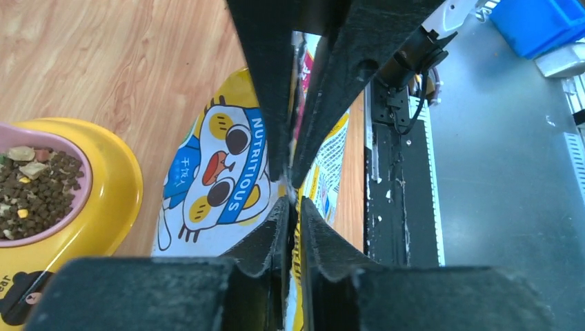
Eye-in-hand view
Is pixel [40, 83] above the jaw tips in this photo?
Yes.

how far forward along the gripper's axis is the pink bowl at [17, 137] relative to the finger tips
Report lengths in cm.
15.4 centimetres.

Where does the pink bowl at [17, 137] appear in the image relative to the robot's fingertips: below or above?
Above.

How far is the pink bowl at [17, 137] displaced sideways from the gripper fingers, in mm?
314 millimetres to the left.

